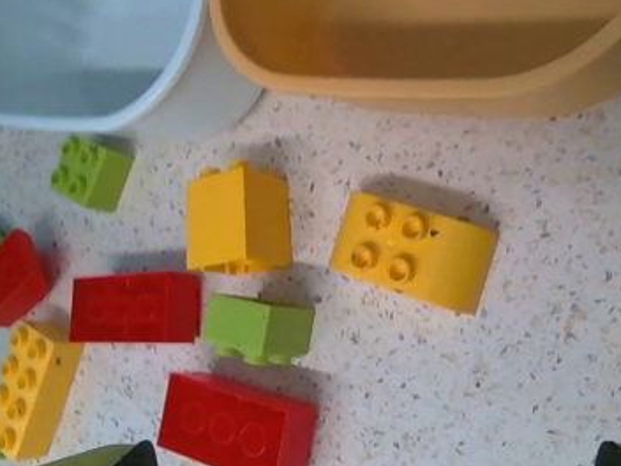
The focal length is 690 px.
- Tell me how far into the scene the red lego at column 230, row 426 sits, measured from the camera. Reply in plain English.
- The camera is 0.275 m from the red lego at column 230, row 426.
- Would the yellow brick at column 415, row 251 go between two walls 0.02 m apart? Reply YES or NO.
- NO
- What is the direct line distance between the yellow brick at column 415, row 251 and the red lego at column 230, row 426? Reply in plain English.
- 0.104 m
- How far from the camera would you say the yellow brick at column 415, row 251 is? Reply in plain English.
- That's 0.250 m.
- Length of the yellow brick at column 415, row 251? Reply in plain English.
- It measures roughly 0.057 m.
